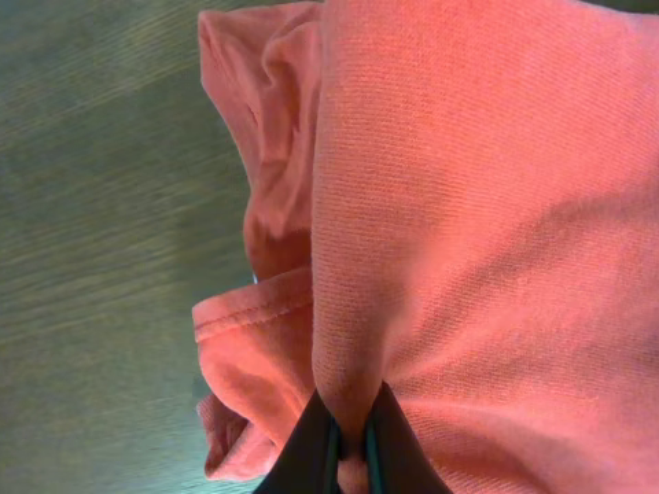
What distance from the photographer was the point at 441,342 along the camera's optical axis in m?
0.10

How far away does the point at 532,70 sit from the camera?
3.59 inches

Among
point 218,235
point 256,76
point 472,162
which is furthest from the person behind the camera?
point 218,235

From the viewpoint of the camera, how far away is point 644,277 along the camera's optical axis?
0.10 m

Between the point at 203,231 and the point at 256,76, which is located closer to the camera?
the point at 256,76

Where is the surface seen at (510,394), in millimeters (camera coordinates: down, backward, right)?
(37, -107, 45)

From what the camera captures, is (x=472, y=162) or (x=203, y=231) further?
(x=203, y=231)

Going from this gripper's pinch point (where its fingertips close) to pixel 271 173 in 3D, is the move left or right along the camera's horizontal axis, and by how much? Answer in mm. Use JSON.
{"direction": "left", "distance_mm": 24}

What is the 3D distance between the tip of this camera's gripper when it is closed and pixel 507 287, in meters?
0.04

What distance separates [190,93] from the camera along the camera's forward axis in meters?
0.22

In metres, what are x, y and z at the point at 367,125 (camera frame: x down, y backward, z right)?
(-0.023, -0.083, 0.007)

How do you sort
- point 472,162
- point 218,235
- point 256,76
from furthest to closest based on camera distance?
point 218,235
point 256,76
point 472,162

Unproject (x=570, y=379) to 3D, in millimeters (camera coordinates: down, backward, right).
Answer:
(33, -108, 61)

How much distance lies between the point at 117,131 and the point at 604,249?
230mm

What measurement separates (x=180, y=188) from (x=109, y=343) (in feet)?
0.32

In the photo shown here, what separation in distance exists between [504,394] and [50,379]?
26.2 cm

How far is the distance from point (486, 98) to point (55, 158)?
0.796 feet

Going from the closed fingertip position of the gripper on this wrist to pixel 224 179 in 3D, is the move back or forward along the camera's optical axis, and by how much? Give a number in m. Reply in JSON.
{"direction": "forward", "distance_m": 0.128}

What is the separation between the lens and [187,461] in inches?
9.62

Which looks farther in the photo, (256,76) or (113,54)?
(113,54)

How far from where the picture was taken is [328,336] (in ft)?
0.26

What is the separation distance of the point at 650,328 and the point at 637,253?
2.0 centimetres

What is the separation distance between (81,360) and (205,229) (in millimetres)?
110

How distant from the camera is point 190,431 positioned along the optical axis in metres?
0.24

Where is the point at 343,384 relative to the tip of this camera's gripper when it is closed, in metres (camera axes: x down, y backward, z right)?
(-0.010, 0.018, -0.003)

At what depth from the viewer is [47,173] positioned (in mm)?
253

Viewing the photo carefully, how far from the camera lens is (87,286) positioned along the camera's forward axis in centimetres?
25.2
